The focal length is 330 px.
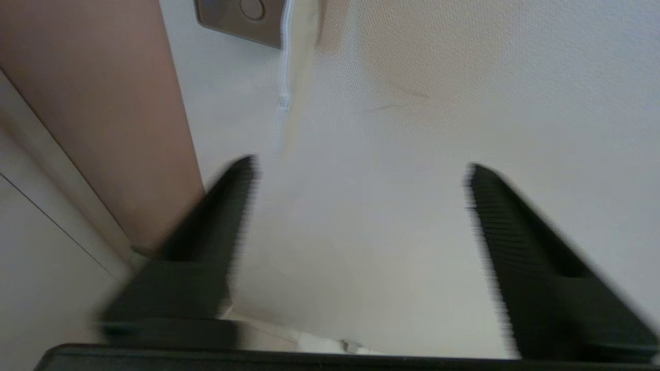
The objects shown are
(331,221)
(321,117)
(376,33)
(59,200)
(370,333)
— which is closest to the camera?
(376,33)

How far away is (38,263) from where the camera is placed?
561mm

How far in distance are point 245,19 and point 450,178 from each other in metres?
0.203

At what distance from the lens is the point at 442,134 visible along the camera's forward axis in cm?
25.6

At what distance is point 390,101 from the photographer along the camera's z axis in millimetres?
246

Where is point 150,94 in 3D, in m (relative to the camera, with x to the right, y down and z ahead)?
(-0.218, -0.111, 0.399)

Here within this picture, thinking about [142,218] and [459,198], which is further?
[142,218]

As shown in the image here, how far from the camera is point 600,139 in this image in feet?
0.737

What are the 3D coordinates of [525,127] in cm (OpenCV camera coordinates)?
(13.6, -4.1, 23.2)

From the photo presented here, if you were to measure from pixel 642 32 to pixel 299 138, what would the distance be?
0.765 ft

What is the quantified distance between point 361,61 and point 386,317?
0.526 meters

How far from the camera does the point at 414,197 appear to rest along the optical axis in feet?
1.047

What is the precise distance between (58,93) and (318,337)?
0.743 m

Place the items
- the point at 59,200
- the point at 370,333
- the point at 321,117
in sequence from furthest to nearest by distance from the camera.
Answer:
the point at 370,333 > the point at 59,200 > the point at 321,117

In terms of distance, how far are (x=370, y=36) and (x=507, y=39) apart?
0.080 m

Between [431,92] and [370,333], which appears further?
[370,333]

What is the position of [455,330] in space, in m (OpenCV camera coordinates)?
(0.222, 0.259, 0.594)

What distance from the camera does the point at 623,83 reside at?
193 mm

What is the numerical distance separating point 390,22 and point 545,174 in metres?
0.171

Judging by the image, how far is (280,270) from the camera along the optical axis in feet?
1.823

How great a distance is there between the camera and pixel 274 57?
0.795 ft

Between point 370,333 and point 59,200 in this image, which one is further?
point 370,333

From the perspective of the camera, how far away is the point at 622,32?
0.174 metres
